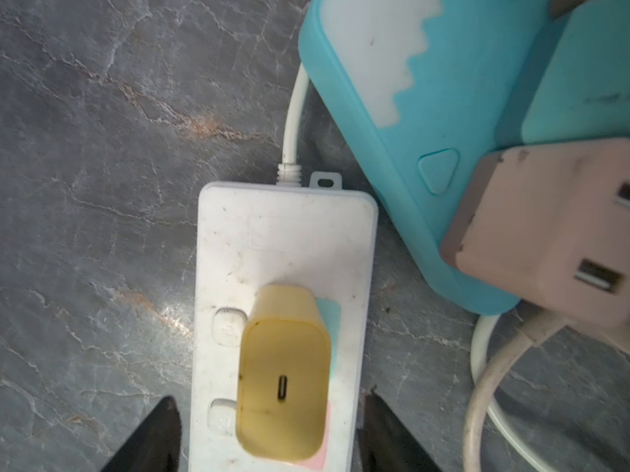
Estimate the true distance between the white strip near (286, 230) and the yellow plug near (282, 372). A rough figure will do. 0.05 m.
Along the viewing direction, how far away is the spot at pixel (484, 24)? A rough figure will do. 0.12 m.
Is the yellow plug near (282, 372) out past 0.04 m from the camera? Yes.
Which is the more distant of the spot at pixel (601, 465) and the white strip near (286, 230)? The spot at pixel (601, 465).
I need the actual distance from the spot at pixel (484, 24) to the spot at pixel (394, 370), not the on-screen one. A rough figure will do. 0.14 m.
The spot at pixel (159, 453) and the spot at pixel (601, 465): distance? A rough figure will do. 0.21 m.
Find the depth of the spot at pixel (567, 431). A rough figure will do. 0.17 m.
Tell me which of the spot at pixel (259, 267) and the spot at pixel (309, 345) sits nearer to the lens. The spot at pixel (309, 345).
